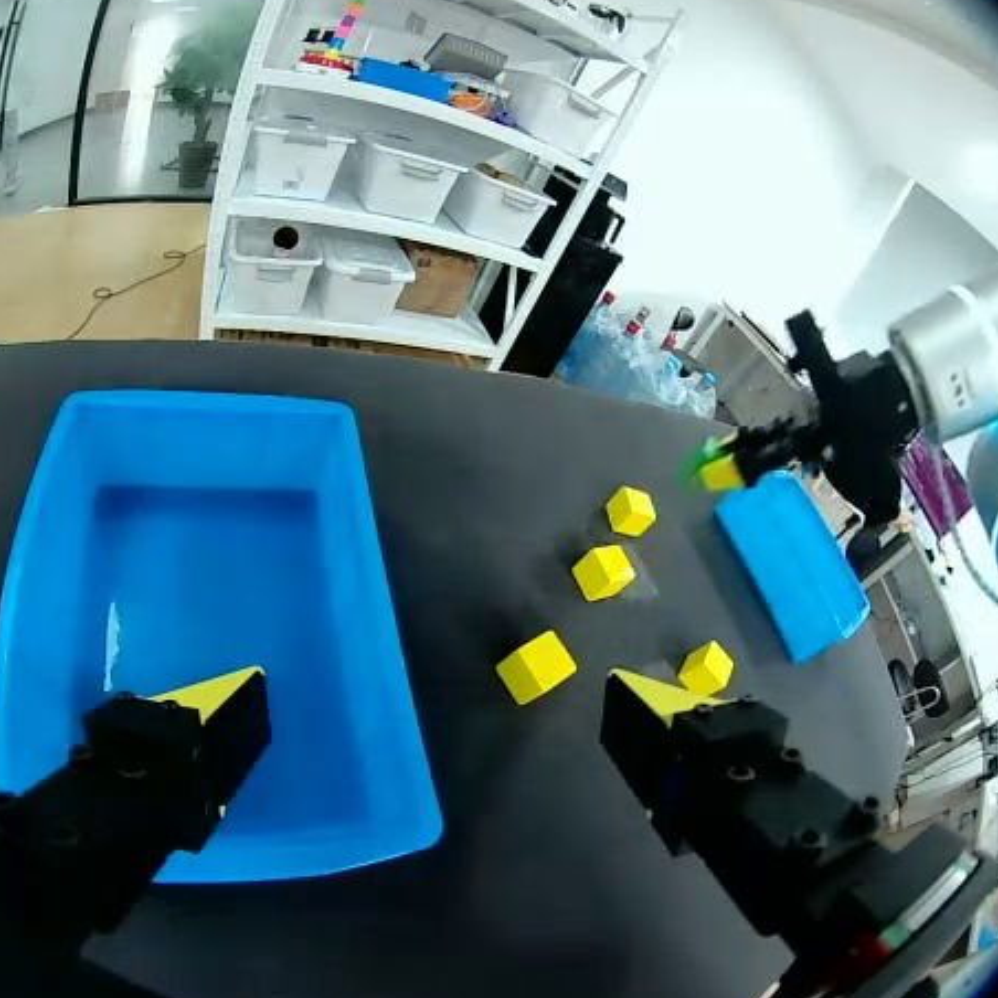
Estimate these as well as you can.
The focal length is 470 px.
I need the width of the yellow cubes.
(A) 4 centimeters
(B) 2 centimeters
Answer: (A)
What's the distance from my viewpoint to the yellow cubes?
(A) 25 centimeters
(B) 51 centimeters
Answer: (A)
